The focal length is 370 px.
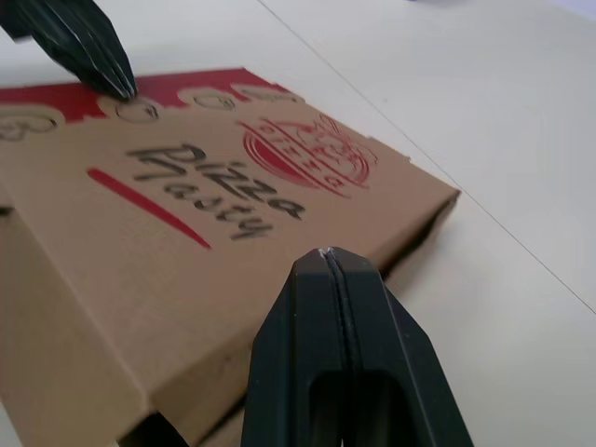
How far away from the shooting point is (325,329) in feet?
0.20

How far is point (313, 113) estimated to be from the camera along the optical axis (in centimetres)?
22.6

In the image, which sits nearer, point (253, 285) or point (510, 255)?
point (253, 285)

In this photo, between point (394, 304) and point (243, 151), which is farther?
point (243, 151)

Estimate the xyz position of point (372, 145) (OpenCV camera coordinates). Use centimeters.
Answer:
(4.1, -4.5, 20.8)

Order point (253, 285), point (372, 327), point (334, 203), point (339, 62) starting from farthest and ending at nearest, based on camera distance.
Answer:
point (339, 62) > point (334, 203) > point (253, 285) > point (372, 327)

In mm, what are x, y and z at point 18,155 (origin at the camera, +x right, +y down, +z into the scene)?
(-103, -25, 132)

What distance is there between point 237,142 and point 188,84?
0.07 metres

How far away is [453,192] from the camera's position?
0.20 meters

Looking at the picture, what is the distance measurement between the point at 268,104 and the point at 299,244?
0.12 meters

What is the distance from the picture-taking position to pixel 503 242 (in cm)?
22.8

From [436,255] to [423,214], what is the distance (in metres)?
0.06

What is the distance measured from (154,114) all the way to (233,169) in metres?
0.07

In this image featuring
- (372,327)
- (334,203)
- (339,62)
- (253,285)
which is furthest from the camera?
(339,62)

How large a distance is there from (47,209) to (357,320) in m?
0.10

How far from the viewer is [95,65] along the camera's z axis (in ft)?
0.60

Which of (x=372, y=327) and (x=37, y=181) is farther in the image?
(x=37, y=181)

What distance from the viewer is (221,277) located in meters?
0.11

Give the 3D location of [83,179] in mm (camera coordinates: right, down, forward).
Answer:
(-77, -16, 129)

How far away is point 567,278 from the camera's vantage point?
0.700 feet

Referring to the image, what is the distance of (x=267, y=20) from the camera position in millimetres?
438

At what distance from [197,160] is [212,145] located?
1.9cm

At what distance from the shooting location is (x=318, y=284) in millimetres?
71
